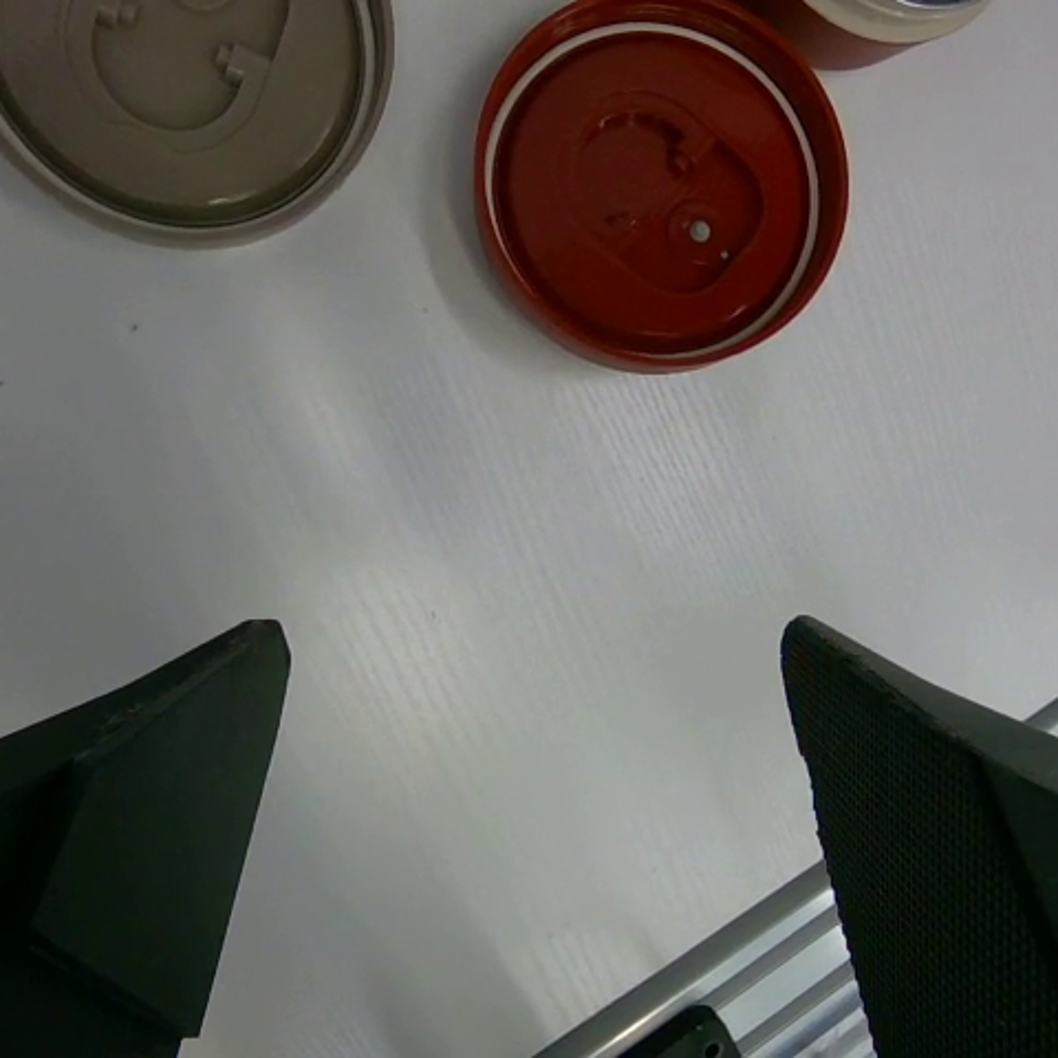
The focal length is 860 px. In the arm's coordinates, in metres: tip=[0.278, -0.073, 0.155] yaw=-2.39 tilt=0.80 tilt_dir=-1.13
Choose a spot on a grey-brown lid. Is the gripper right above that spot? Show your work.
Grey-brown lid: pixel (208, 120)
Going straight down, the gripper lands at: (401, 542)
Gap right in the picture ≈ -0.054 m
Gap up in the picture ≈ 0.123 m
Picture right, in the arm's axes = (cos(yaw), sin(yaw)) = (cos(-2.39), sin(-2.39)) = (-0.731, -0.683)
Picture up, in the arm's axes = (-sin(yaw), cos(yaw)) = (0.683, -0.731)
Move = gap right * picture right + gap up * picture up = -0.054 * (-0.731, -0.683) + 0.123 * (0.683, -0.731) = (0.123, -0.053) m
New position = tip + move = (0.278, -0.073) + (0.123, -0.053) = (0.401, -0.126) m
Distance to move = sqrt(0.123^2 + (-0.053)^2) = 0.134 m
Lined up (within 0.02 m)? 0.134 >= 0.02, so no
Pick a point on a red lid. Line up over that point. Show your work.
Red lid: pixel (664, 166)
Going straight down, the gripper lands at: (401, 542)
Gap right in the picture ≈ 0.083 m
Gap up in the picture ≈ 0.120 m
Picture right, in the arm's axes = (cos(yaw), sin(yaw)) = (cos(-2.39), sin(-2.39)) = (-0.731, -0.683)
Picture up, in the arm's axes = (-sin(yaw), cos(yaw)) = (0.683, -0.731)
Move = gap right * picture right + gap up * picture up = 0.083 * (-0.731, -0.683) + 0.120 * (0.683, -0.731) = (0.021, -0.144) m
New position = tip + move = (0.278, -0.073) + (0.021, -0.144) = (0.299, -0.217) m
Distance to move = sqrt(0.021^2 + (-0.144)^2) = 0.146 m
Lined up already (within 0.02 m)? 0.146 >= 0.02, so no
